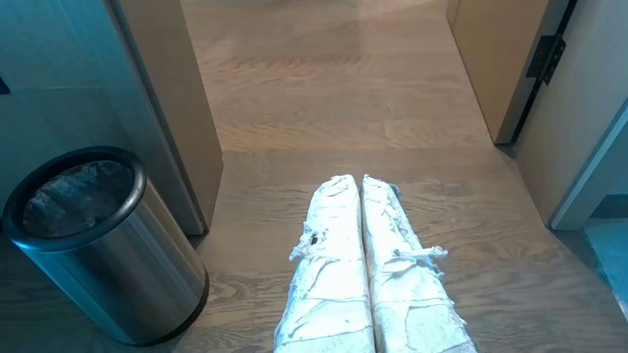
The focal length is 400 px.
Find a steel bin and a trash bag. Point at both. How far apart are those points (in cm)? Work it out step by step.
Steel bin: at (116, 280), depth: about 63.0 cm
Trash bag: at (75, 196), depth: about 69.0 cm
Offset in the image plane: about 17.0 cm
Depth offset = 69.0 - 63.0 = 6.0 cm
Distance = sqrt(offset in the image plane^2 + depth offset^2) = sqrt(17.0^2 + 6.0^2) = 18.0 cm
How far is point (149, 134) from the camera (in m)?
0.72
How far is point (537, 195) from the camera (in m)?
0.97
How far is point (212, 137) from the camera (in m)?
1.01
